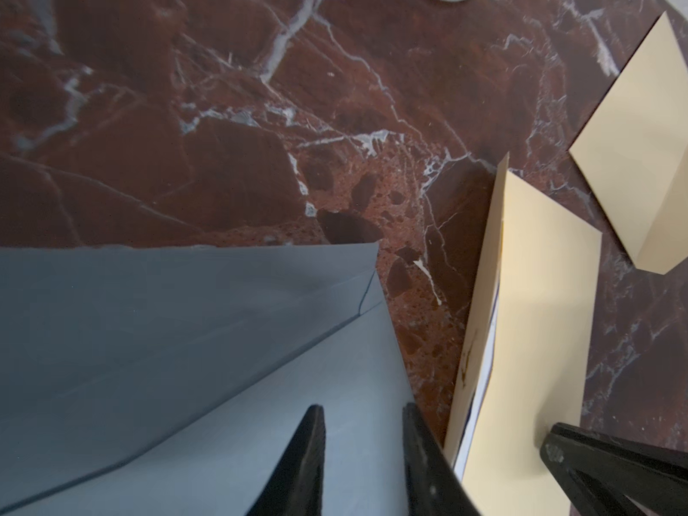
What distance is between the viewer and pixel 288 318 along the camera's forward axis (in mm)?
123

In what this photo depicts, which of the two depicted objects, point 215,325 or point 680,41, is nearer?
point 215,325

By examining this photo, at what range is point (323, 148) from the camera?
0.134 meters

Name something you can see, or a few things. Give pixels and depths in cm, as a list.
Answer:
- grey envelope [177,339]: 11.0 cm

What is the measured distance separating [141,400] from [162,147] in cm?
8.5

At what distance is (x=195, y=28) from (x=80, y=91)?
47mm

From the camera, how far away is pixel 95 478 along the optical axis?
0.100m

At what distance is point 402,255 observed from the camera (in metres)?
0.145

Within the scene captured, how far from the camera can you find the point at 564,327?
182mm

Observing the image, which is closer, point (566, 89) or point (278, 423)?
point (278, 423)

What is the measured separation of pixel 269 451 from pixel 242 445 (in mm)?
11

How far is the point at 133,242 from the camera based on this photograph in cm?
10.9

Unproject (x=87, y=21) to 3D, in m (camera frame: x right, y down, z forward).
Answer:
(-0.090, -0.078, 0.108)

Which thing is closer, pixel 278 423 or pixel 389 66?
pixel 278 423

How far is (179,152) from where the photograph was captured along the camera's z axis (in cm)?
11.5

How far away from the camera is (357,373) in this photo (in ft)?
0.432

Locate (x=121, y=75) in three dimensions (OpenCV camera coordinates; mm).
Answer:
(-80, -62, 111)

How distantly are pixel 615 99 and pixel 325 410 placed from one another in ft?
1.005
